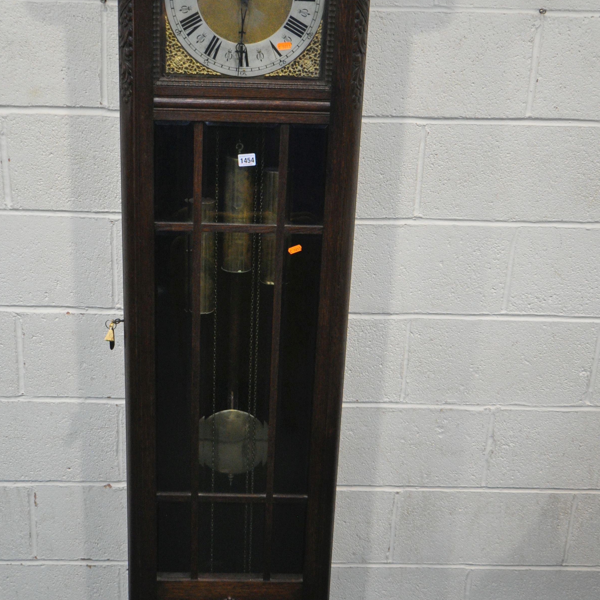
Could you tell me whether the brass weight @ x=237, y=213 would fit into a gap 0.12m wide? yes
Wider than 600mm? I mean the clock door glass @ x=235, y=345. no
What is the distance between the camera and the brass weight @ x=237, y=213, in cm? about 218.1cm
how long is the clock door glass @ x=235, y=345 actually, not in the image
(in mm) about 977mm
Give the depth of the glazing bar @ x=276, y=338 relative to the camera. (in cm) about 226.3cm
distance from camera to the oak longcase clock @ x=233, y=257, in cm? about 221.6cm
